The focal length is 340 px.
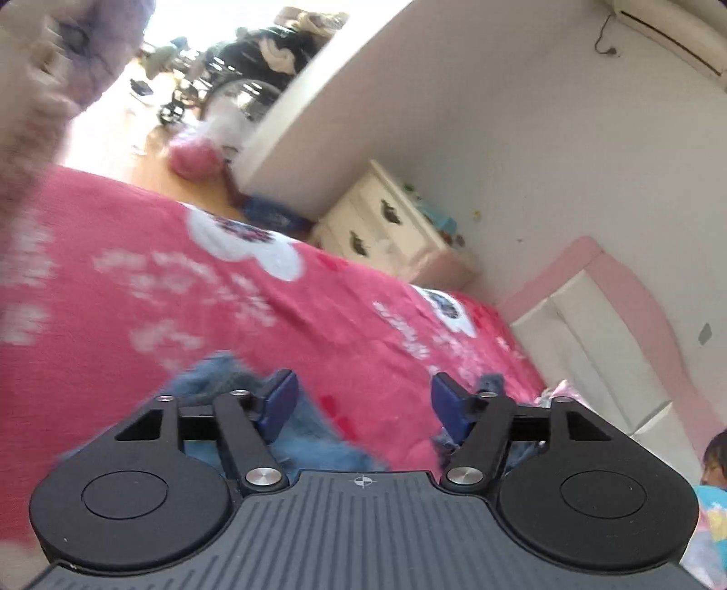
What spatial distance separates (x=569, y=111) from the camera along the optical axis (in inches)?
46.86

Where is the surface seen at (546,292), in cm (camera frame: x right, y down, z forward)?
(66.6, -0.7, 114.4)

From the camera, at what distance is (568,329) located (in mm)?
1066

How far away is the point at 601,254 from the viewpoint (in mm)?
1056

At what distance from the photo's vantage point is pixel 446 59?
1.176 metres

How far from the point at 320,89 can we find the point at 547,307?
1.188 meters

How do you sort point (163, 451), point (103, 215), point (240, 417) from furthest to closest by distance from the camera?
point (103, 215)
point (240, 417)
point (163, 451)

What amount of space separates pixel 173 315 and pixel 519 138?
1.578 meters

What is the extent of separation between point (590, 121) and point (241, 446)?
1.667m

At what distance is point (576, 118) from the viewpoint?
3.836ft

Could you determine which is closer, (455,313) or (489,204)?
(455,313)

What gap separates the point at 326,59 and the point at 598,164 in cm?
120.9

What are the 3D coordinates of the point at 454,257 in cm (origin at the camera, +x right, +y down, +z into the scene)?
(29.7, -12.6, 114.6)

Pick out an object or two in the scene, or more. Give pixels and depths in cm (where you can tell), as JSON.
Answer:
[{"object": "jeans", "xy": [318, 436]}, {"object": "nightstand", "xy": [386, 227], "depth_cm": 126.2}, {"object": "headboard", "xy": [614, 318], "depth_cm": 98.6}, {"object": "pink bedspread", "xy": [136, 282], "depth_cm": 26.6}]

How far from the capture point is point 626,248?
1.003 m

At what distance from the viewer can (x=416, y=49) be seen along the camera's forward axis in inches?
43.22

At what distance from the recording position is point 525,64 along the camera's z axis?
128.6 centimetres

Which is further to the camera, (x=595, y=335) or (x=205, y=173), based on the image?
(x=205, y=173)
